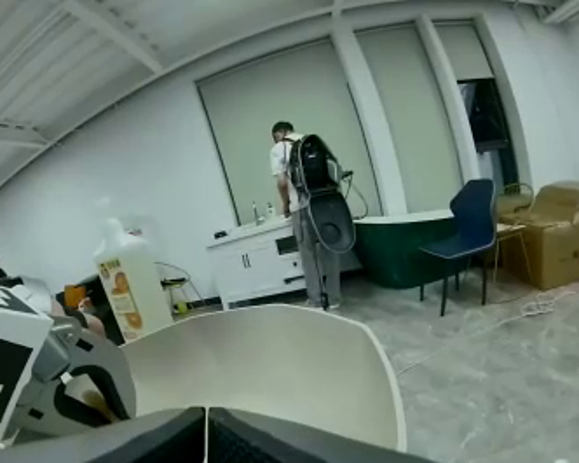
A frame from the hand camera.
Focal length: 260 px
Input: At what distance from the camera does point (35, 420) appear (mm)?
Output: The camera is 94 millimeters from point (35, 420).
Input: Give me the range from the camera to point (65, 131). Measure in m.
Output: Estimated at 2.552 meters.
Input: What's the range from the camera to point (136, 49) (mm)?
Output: It's about 2002 millimeters away.
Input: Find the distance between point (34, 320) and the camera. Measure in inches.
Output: The depth is 3.4 inches.
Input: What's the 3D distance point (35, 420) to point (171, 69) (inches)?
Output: 128.2 inches or so.
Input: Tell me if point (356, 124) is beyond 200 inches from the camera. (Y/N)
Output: N.
